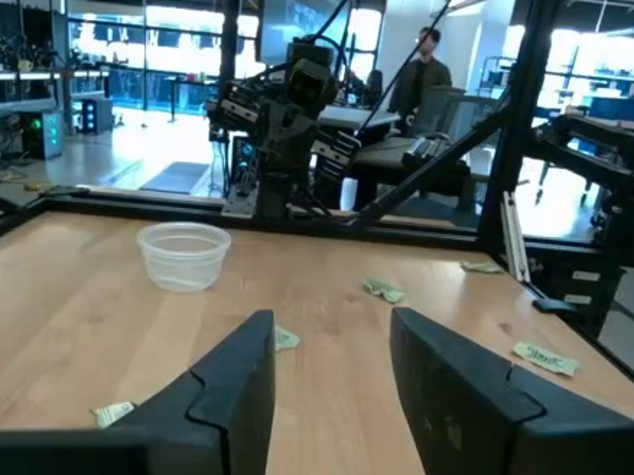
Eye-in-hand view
Q1. Nearer to camera: pixel column 406, row 254, or pixel column 130, row 13?
A: pixel column 406, row 254
B: pixel column 130, row 13
A1. A

Q2. Please compute the straight-line distance between pixel column 15, row 335 and pixel column 302, row 205.
A: 0.33 m
B: 0.48 m
C: 0.70 m
A2. B

Q3. How far away from the viewer does pixel column 302, row 205 sit?
A: 0.53 m
B: 0.78 m
C: 1.15 m
A3. B

Q4. Order pixel column 42, row 114 and pixel column 156, row 114 by distance to the camera: which is closest?
A: pixel column 42, row 114
B: pixel column 156, row 114
A4. A

Q5. Estimate the true distance between pixel column 192, row 20 and pixel column 156, row 114.
A: 0.63 m
B: 0.97 m
A5. B

Q6. Where along the depth axis is pixel column 192, row 20, counting from the camera?
A: 2.08 m
B: 4.42 m
C: 0.98 m
D: 0.46 m
A6. B

Q7. What's the depth of pixel column 15, row 335 in this frame?
A: 0.40 m
B: 0.19 m
A7. A

